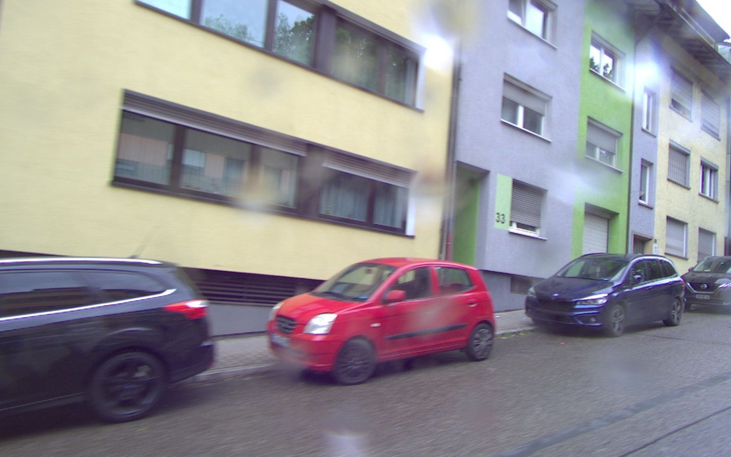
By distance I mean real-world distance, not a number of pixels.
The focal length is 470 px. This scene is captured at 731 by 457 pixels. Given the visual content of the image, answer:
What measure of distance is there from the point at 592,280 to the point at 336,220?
5251 mm

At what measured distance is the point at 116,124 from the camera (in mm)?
7202

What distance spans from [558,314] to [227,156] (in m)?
7.13

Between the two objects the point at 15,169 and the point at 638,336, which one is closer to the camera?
the point at 15,169

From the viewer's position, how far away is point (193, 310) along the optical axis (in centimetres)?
490

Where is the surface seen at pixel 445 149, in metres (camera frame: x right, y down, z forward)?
(1.83, -1.77, 11.00)

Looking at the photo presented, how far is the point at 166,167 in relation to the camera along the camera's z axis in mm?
7548

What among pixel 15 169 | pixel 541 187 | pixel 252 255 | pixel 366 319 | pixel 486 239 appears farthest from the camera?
pixel 541 187

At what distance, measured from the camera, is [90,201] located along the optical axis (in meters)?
6.71

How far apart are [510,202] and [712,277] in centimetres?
639

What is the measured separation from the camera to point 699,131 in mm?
20598

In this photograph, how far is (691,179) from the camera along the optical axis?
20074 millimetres

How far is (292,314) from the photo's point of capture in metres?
5.80

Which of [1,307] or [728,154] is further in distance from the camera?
[728,154]

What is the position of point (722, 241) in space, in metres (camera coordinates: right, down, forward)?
(15.99, 0.58, 21.61)

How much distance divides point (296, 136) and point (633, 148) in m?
13.6

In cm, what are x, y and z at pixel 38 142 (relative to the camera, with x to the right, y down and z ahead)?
(-454, -115, 635)

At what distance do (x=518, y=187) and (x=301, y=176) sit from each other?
270 inches

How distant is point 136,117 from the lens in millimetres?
7745

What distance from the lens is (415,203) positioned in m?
10.5

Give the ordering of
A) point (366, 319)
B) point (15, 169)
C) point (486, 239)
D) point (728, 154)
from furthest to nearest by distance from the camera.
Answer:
point (728, 154) > point (486, 239) > point (15, 169) > point (366, 319)

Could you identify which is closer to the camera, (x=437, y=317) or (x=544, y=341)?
(x=437, y=317)

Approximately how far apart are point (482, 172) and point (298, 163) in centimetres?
538
